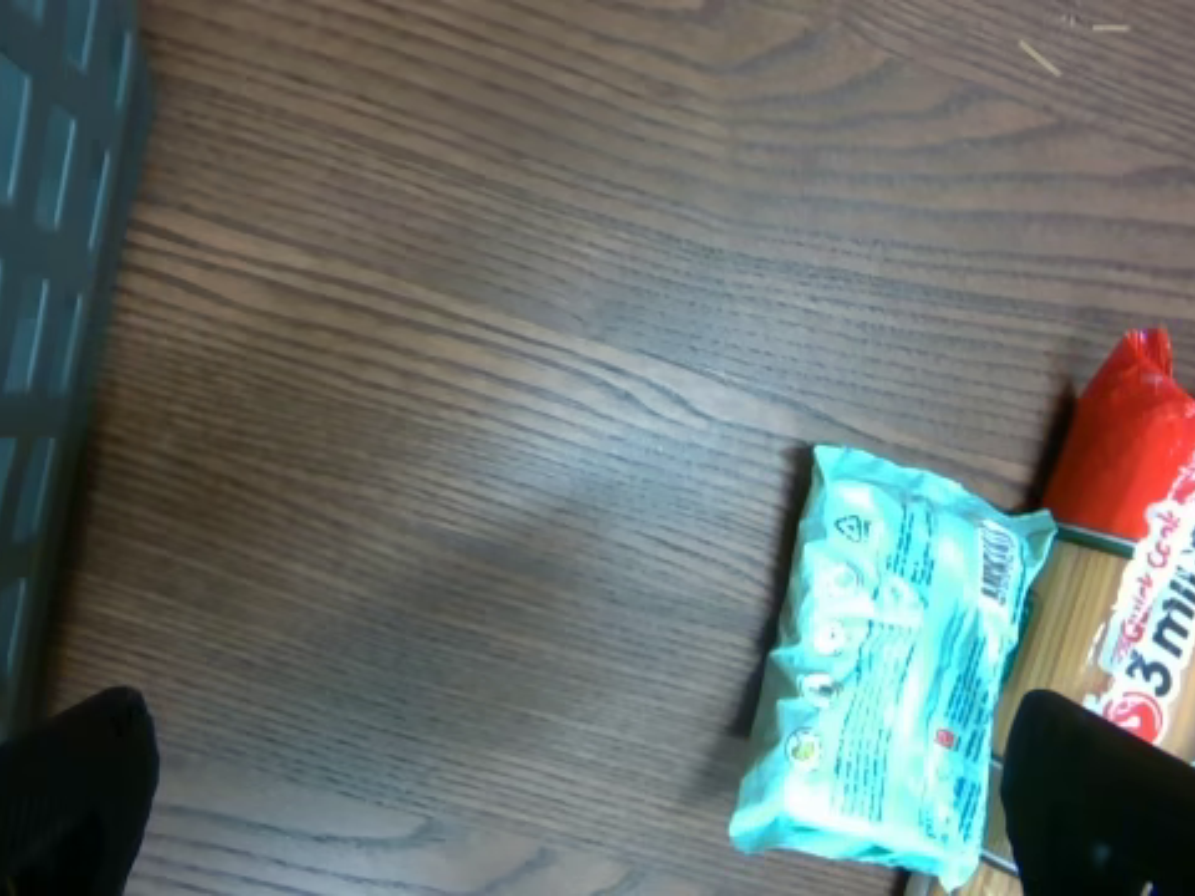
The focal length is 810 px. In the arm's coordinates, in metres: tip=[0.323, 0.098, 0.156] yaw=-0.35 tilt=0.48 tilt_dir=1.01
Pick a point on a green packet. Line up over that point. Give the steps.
Green packet: pixel (917, 563)
Going straight down, the gripper lands at: (510, 559)
Gap right in the image ≈ 0.125 m
Gap up in the image ≈ 0.001 m
Image right, in the arm's axes = (cos(yaw), sin(yaw)) = (cos(-0.35), sin(-0.35)) = (0.939, -0.343)
Image up, in the arm's axes = (-sin(yaw), cos(yaw)) = (0.343, 0.939)
Move = gap right × image right + gap up × image up = 0.125 × (0.939, -0.343) + 0.001 × (0.343, 0.939) = (0.118, -0.042) m
Goal = tip + move = (0.323, 0.098) + (0.118, -0.042) = (0.441, 0.056) m
Distance to move = √(0.118² + (-0.042)²) = 0.125 m
Lined up to begin with (within 0.02 m)? 0.125 ≥ 0.02, so no
